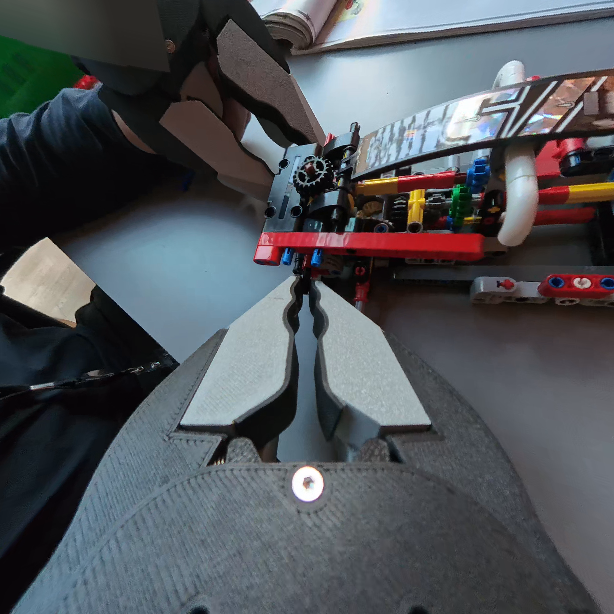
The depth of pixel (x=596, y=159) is 10.2 centimeters.
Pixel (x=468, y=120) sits 9.3 centimeters from the camera.
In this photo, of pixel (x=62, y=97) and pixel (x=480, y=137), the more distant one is pixel (x=62, y=97).
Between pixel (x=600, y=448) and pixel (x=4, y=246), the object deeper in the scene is pixel (x=4, y=246).
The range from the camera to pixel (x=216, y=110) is 17.4 centimeters.
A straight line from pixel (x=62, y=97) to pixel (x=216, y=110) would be 16.2 centimeters long.
